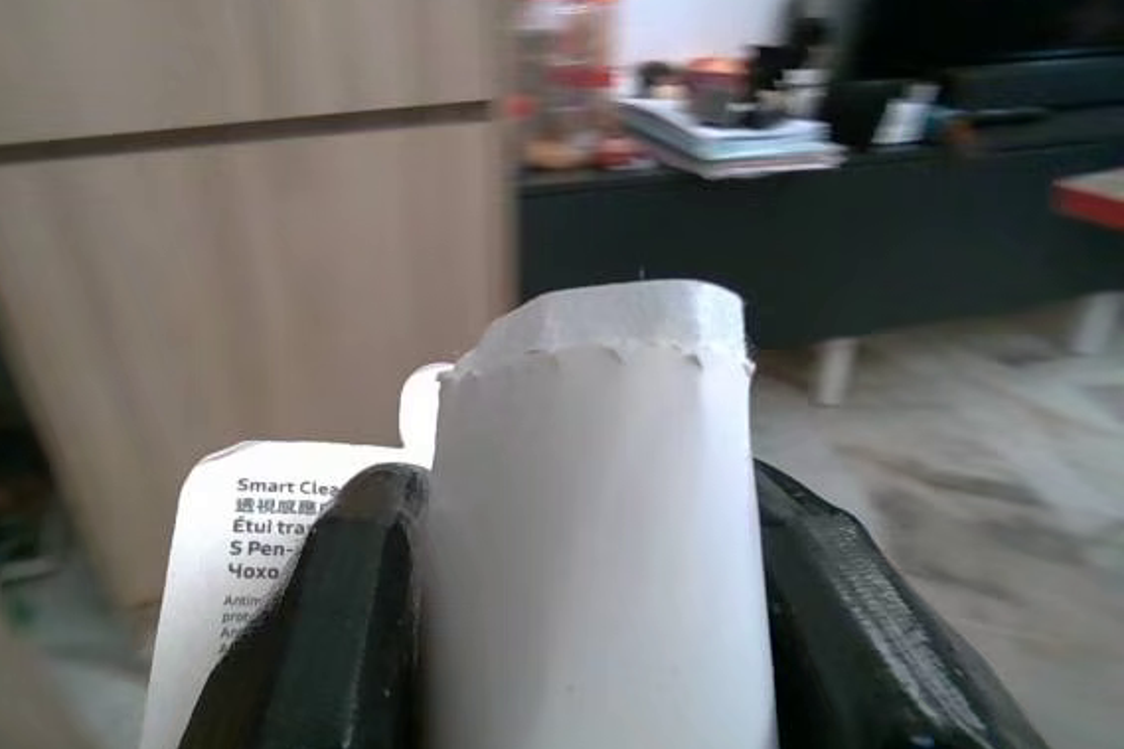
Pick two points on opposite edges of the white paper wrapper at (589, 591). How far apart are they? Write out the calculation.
True span ≈ 2.9 cm
Opposite edges: (429, 591), (763, 591)
Span in pixels = 763 - 429 = 334 px
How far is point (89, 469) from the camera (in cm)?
93.4
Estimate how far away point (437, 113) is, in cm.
85.6
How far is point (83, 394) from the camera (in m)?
0.890
